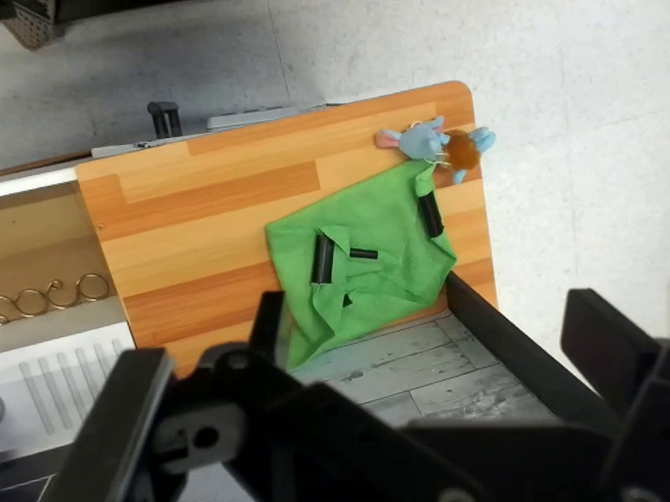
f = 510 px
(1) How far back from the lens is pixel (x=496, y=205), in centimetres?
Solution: 117.8 cm.
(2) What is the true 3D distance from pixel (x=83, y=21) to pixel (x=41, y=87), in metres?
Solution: 0.144 m.
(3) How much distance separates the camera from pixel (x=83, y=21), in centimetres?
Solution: 94.3 cm.
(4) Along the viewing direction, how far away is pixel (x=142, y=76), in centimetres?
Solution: 98.4 cm.
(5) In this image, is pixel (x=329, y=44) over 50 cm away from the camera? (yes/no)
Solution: Yes.
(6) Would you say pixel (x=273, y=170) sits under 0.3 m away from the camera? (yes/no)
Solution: No.
